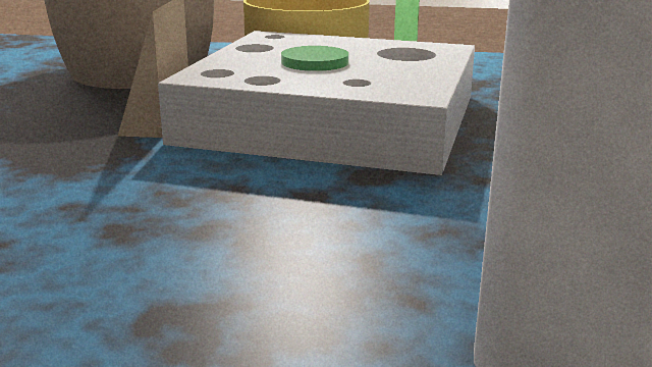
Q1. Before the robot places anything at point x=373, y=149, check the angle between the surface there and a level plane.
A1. 90°

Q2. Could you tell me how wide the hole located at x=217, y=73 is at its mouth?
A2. 2.1cm

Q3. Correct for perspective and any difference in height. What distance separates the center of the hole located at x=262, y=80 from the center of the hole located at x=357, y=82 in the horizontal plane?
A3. 5.8cm

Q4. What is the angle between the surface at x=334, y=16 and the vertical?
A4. 0°

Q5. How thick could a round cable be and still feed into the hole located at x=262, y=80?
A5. 2.3cm

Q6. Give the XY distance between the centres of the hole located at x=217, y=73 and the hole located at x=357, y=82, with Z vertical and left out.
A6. 9.0cm

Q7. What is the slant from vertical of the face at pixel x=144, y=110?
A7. 0°

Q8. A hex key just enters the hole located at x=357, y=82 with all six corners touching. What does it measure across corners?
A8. 1.8cm

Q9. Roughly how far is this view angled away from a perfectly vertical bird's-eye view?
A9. 67°

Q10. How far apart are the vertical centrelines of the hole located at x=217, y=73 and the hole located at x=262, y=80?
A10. 3.4cm

